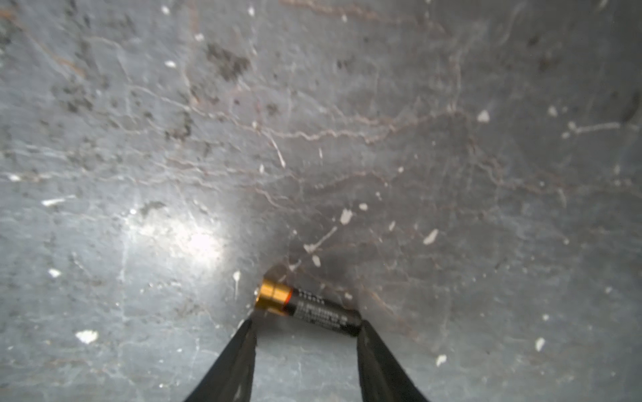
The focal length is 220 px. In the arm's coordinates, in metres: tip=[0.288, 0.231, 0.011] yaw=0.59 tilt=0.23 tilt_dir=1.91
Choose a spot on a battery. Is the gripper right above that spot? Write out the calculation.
Battery: pixel (284, 300)
Where the gripper would land: (304, 324)
Offset right in the image ≈ -0.009 m
Offset up in the image ≈ 0.014 m
Image right, in the arm's axes = (cos(yaw), sin(yaw)) = (cos(0.59), sin(0.59)) = (0.831, 0.556)
Image up, in the arm's axes = (-sin(yaw), cos(yaw)) = (-0.556, 0.831)
Move = offset right × image right + offset up × image up = -0.009 × (0.831, 0.556) + 0.014 × (-0.556, 0.831) = (-0.015, 0.007) m
Goal = tip + move = (0.288, 0.231) + (-0.015, 0.007) = (0.273, 0.238) m
Length of the move = √((-0.015)² + 0.007²) = 0.017 m
Lined up (within 0.02 m)? 0.017 < 0.02, so yes
